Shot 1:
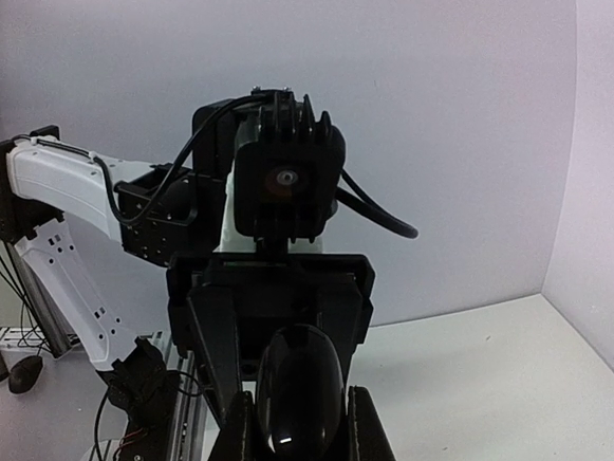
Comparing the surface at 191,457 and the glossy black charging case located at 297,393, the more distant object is the surface at 191,457.
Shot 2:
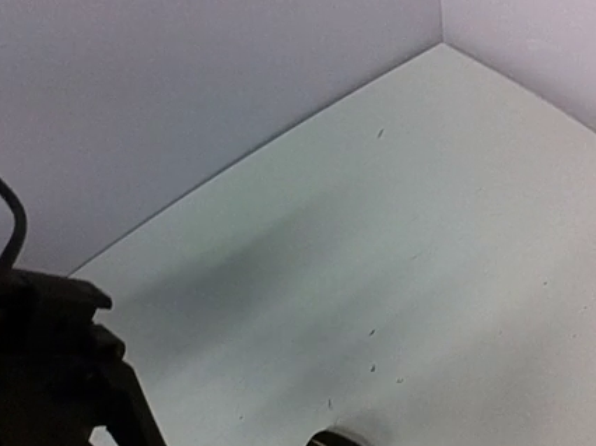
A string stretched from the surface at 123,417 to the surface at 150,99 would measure 0.398 metres.
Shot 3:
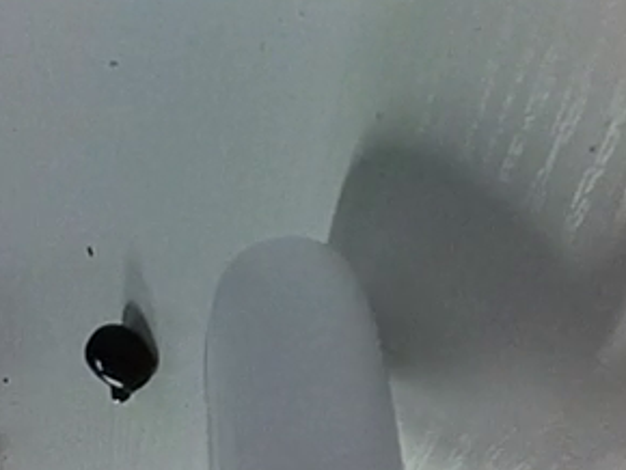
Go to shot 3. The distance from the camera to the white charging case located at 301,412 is 0.079 metres.
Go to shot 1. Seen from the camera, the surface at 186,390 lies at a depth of 0.540 metres.
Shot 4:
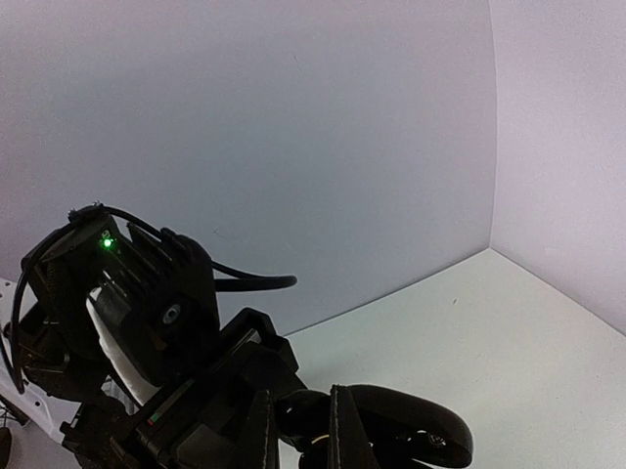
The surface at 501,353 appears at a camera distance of 0.451 metres.
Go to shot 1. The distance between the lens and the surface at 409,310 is 0.676 metres.
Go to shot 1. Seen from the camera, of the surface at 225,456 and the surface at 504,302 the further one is the surface at 504,302.
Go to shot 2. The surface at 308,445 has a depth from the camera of 0.352 metres.
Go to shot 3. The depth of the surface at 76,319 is 0.226 metres.
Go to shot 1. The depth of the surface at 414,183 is 0.569 metres.
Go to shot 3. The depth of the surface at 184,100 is 0.145 metres.
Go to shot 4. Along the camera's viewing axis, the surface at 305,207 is 0.503 metres out.
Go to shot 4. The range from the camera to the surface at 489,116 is 0.572 metres.
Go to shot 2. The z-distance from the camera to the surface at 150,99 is 0.487 metres.
